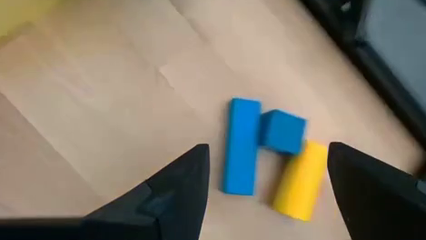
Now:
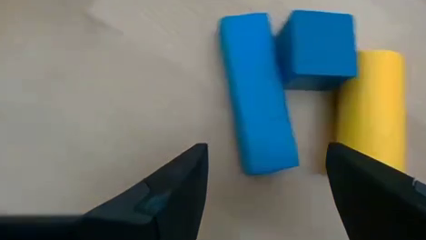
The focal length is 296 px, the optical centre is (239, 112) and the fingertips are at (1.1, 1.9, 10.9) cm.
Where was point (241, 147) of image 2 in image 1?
[224, 175]
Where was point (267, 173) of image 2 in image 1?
[235, 194]
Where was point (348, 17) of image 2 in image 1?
[303, 122]
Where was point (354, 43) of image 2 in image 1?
[303, 136]
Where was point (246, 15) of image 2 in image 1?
[248, 101]
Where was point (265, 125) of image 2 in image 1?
[241, 167]
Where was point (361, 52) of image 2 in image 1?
[306, 141]
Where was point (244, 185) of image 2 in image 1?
[220, 198]
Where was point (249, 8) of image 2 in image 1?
[251, 93]
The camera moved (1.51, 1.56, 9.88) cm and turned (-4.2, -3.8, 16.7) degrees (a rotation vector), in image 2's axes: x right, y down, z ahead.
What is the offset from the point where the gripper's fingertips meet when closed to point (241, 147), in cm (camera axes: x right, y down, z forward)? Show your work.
Match in image 1: (224, 175)
Lens distortion: small
With the camera's turn undone = (224, 175) rotated by (4.2, 3.8, -16.7) degrees = (259, 152)
Parallax in x = 259 - 241 = 18 px
Pixels from centre = 259 - 239 = 20 px
Depth = (focal length × move right - pixels from centre × move ahead) / parallax = (296 × 1.51 - 20 × 9.88) / 18 = (446.96 - 197.6) / 18 = 249.36 / 18 = 13.9 cm
Right of the camera = (x - centre x) × depth / focal length = (241 - 239) × 13.9 / 296 = 0.1 cm
Down from the camera = (y - centre y) × depth / focal length = (147 - 112) × 13.9 / 296 = 1.6 cm
From the fingertips = (right, down, depth) - fingertips = (0.1, 1.6, 13.9) - (1.1, 1.9, 10.9) = (-1.0, -0.3, 3.0) cm
Between the fingers? no
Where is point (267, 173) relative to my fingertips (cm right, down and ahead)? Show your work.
Match in image 1: (235, 194)
Lens distortion: small
With the camera's turn undone = (235, 194) rotated by (4.2, 3.8, -16.7) degrees = (275, 167)
Parallax in x = 275 - 267 = 8 px, too small to triangulate
Estimated depth ≈ 13.4 cm
Right of the camera = (x - centre x) × depth / focal length = (267 - 239) × 13.4 / 296 = 1.3 cm
Down from the camera = (y - centre y) × depth / focal length = (173 - 112) × 13.4 / 296 = 2.8 cm
From the fingertips = (right, down, depth) - fingertips = (1.3, 2.8, 13.4) - (1.1, 1.9, 10.9) = (0.2, 0.9, 2.5) cm
Between the fingers? no
